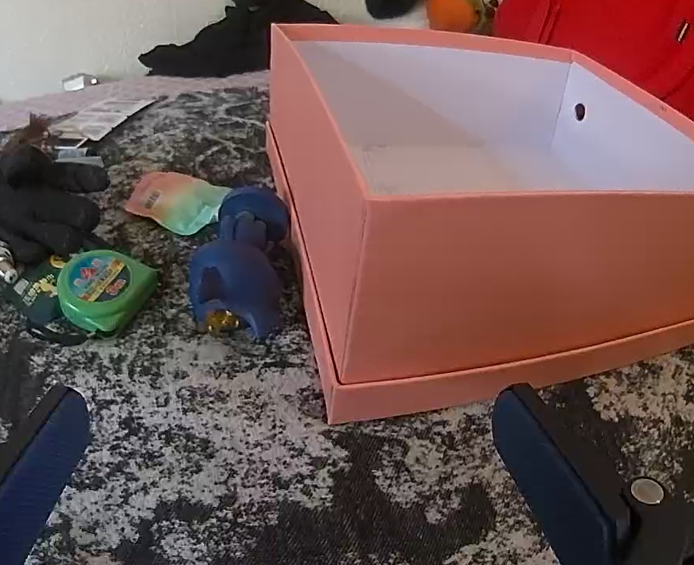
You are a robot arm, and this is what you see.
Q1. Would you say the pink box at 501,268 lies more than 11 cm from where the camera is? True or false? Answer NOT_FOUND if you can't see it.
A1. true

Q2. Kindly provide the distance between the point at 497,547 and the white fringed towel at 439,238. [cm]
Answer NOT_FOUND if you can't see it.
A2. NOT_FOUND

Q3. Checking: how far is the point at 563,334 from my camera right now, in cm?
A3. 23.9 cm

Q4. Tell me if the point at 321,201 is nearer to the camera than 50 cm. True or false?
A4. true

